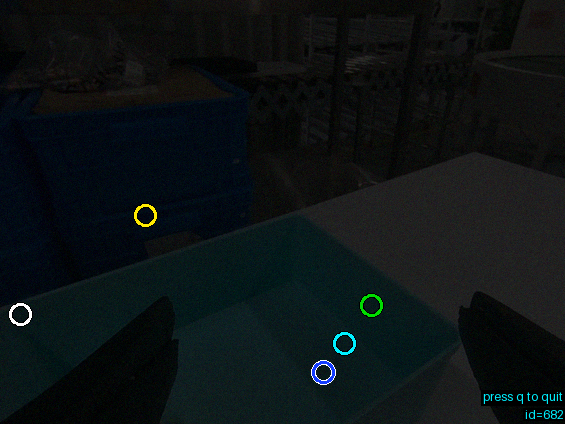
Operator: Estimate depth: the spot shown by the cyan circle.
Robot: 38.9 centimetres
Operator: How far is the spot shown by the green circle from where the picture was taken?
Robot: 35.9 centimetres
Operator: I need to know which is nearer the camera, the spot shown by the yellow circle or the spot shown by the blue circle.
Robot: the spot shown by the blue circle
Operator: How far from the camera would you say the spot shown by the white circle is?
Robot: 30.5 centimetres
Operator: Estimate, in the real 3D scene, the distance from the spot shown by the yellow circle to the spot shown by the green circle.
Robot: 38.2 centimetres
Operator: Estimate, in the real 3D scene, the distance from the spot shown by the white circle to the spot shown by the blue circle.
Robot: 27.8 centimetres
